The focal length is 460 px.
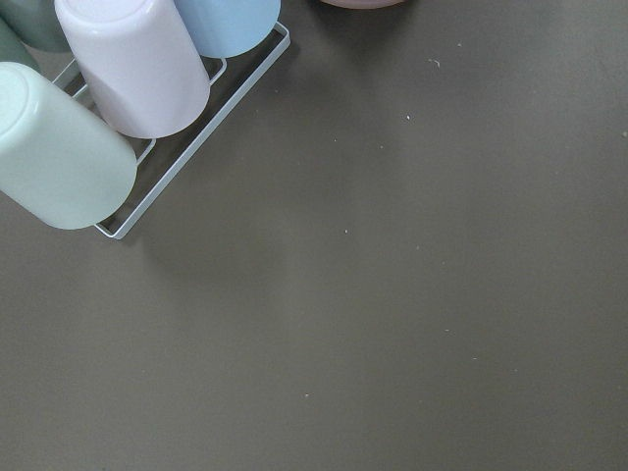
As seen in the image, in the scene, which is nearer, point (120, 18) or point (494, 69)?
point (120, 18)

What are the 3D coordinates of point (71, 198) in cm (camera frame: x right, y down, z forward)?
(-13.9, -2.3, 26.1)

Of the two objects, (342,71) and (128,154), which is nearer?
(128,154)

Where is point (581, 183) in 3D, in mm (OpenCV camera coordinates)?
(217, -45, 371)

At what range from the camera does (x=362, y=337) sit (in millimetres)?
358

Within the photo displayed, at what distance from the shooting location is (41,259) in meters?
0.371

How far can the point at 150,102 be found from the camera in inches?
10.52

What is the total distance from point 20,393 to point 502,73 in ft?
1.545

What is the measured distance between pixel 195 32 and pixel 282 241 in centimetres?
16.4

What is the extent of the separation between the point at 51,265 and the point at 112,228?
0.058m

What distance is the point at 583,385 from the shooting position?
0.350 m

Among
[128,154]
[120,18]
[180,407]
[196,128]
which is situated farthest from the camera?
[196,128]

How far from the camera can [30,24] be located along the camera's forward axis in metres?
0.284

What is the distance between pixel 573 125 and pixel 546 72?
1.99 inches

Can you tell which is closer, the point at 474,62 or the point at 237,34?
the point at 237,34

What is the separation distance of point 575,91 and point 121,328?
42.0 centimetres

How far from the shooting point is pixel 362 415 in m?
0.351

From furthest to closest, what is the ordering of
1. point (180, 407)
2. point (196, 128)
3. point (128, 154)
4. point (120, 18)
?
point (196, 128)
point (180, 407)
point (128, 154)
point (120, 18)

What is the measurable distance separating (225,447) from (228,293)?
0.385 ft

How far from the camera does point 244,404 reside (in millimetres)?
354

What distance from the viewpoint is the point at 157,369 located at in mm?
358

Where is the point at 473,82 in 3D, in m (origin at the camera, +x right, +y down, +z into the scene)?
(0.133, -0.131, 0.383)

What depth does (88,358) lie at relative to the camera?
0.360 metres
